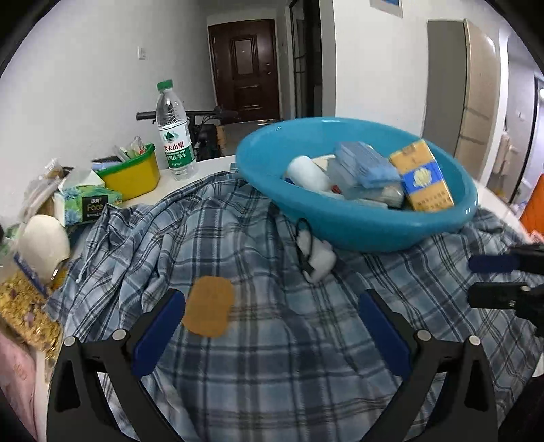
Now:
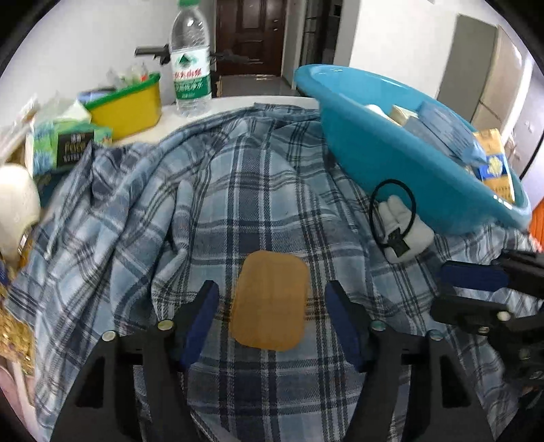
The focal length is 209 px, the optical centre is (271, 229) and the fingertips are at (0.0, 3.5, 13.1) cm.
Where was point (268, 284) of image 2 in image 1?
[208, 298]
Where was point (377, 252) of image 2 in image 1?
[297, 275]
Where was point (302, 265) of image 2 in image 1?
[232, 285]
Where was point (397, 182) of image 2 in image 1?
[304, 220]
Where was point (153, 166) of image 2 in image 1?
[147, 225]
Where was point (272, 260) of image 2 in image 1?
[211, 282]
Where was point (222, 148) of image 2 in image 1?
[194, 209]
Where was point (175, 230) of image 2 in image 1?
[159, 264]
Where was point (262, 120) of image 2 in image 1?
[227, 182]
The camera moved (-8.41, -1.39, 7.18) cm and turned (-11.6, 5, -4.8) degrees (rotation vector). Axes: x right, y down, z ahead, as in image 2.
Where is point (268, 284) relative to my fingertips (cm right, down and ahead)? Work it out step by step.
Same point in image 1: (208, 298)
Lens distortion: too large to triangulate
Estimated depth ≈ 12.9 cm
Right of the camera = (x − centre x) × depth / focal length = (268 − 271) × 12.9 / 209 = -0.2 cm
Down from the camera = (y − centre y) × depth / focal length = (284 − 229) × 12.9 / 209 = 3.4 cm
From the fingertips = (right, down, depth) − fingertips = (-0.2, 3.4, 12.9) − (0.0, 3.5, 13.1) = (-0.2, -0.1, -0.2) cm
Between the fingers? yes
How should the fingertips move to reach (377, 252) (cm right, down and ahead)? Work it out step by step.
Same point in image 1: (297, 275)
Lens distortion: too large to triangulate
Estimated depth ≈ 16.2 cm
Right of the camera ≈ 9.1 cm
Down from the camera ≈ 2.0 cm
From the fingertips = (right, down, depth) − fingertips = (9.1, 2.0, 16.2) − (0.0, 3.5, 13.1) = (9.1, -1.5, 3.1) cm
Between the fingers? no
